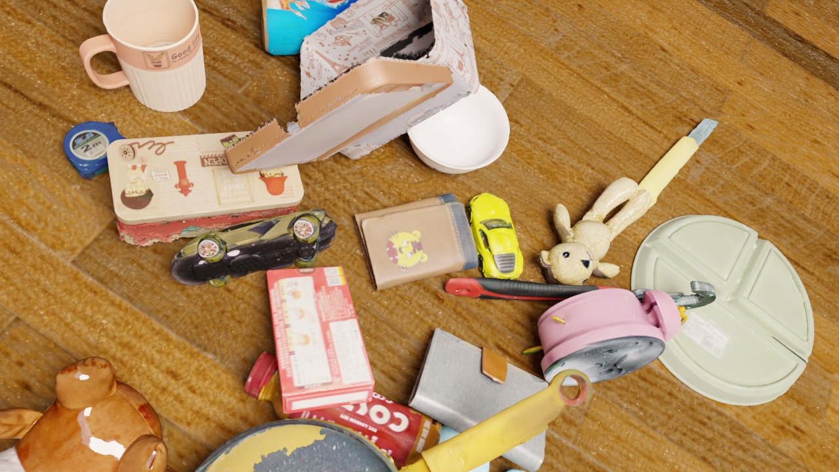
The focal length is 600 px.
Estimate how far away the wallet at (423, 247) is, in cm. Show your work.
Edge pixels: (363, 252), (469, 227)
Real size ≈ 11.5 cm
Apparent size = √((469 − 363)² + (252 − 227)²) = 109 px
Depth = focal length × real size ÷ apparent size = 600 × 11.5 ÷ 109 = 63.3 cm
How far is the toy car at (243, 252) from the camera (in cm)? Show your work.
Edge pixels: (170, 268), (335, 232)
Real size ≈ 16.1 cm
Apparent size = √((335 − 170)² + (268 − 232)²) = 169 px
Depth = focal length × real size ÷ apparent size = 600 × 16.1 ÷ 169 = 57.2 cm
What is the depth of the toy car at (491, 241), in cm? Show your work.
Edge pixels: (484, 192), (505, 279)
Real size ≈ 9.8 cm
Apparent size = √((505 − 484)² + (279 − 192)²) = 89 px
Depth = focal length × real size ÷ apparent size = 600 × 9.8 ÷ 89 = 66.1 cm
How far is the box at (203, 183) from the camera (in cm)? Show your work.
Edge pixels: (112, 198), (299, 172)
Real size ≈ 18.5 cm
Apparent size = √((299 − 112)² + (198 − 172)²) = 189 px
Depth = focal length × real size ÷ apparent size = 600 × 18.5 ÷ 189 = 58.7 cm
